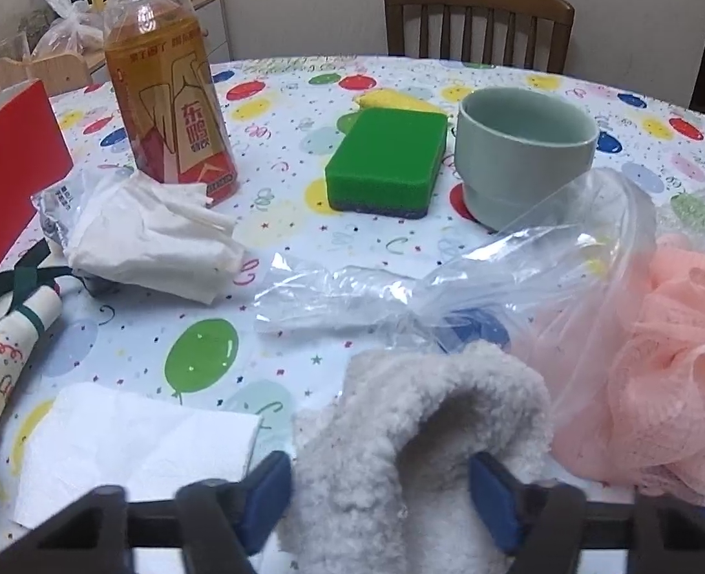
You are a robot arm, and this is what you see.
Which is the far one, the spot at pixel (293, 371) or the spot at pixel (304, 519)?

the spot at pixel (293, 371)

Where in the image do you see the fluffy grey cloth, and how far from the camera (in cm)?

(415, 426), 12 cm

What is the depth value of the spot at pixel (530, 24) (cm)? No need to be exact.

101 cm

